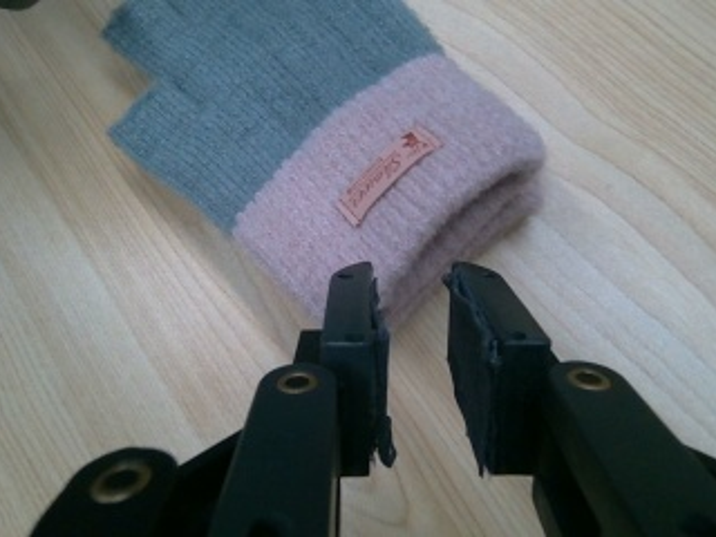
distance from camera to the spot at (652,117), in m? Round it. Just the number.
0.17
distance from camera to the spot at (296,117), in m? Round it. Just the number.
0.16
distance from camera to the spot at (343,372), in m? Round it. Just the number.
0.07
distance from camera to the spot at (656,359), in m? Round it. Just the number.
0.15
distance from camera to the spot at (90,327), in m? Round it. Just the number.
0.17
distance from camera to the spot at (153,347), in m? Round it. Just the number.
0.16
